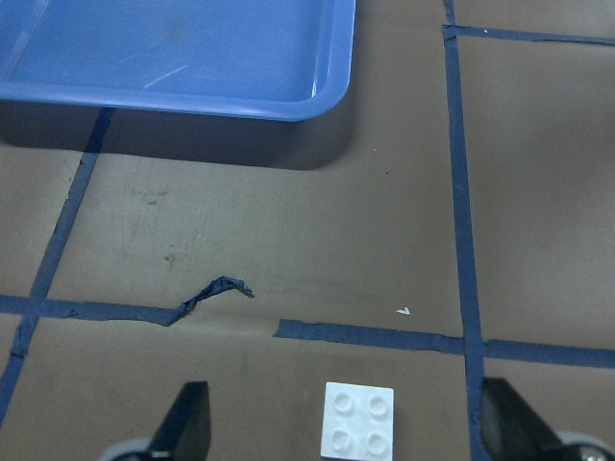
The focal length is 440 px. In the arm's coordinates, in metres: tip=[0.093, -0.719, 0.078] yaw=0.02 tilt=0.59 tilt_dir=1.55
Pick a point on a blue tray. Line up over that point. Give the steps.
Blue tray: pixel (235, 58)
Spot straight below the gripper: (334, 411)
Gap right in the picture: about -0.062 m
Gap up in the picture: about 0.243 m
Picture right, in the arm's axes = (cos(yaw), sin(yaw)) = (cos(0.02), sin(0.02)) = (1.000, 0.020)
Picture up, in the arm's axes = (-sin(yaw), cos(yaw)) = (-0.020, 1.000)
Move = gap right * picture right + gap up * picture up = -0.062 * (1.000, 0.020) + 0.243 * (-0.020, 1.000) = (-0.067, 0.242) m
New position = tip + move = (0.093, -0.719) + (-0.067, 0.242) = (0.026, -0.477) m
Length of the move = sqrt((-0.067)^2 + 0.242^2) = 0.251 m
Lined up before moving (within 0.02 m)? 0.251 >= 0.02, so no
